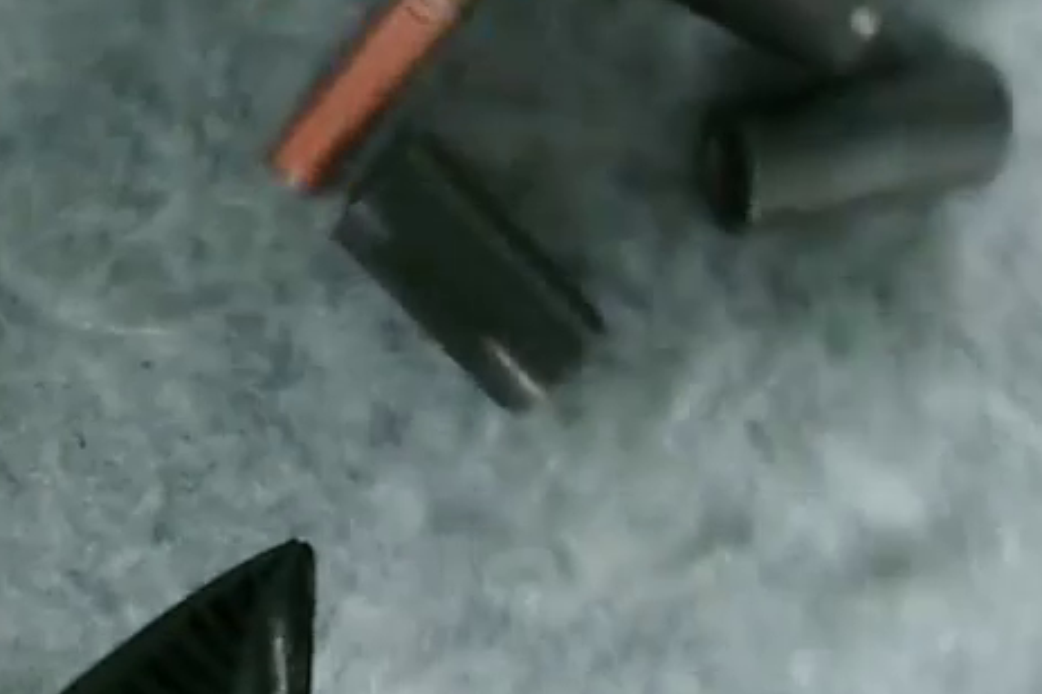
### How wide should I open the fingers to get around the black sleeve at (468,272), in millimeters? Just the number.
17

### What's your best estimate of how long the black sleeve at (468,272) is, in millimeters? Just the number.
36

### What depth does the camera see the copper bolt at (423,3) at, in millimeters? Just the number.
124

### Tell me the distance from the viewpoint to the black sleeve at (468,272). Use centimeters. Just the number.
12.5

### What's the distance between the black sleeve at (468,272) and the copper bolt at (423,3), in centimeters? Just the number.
3.3

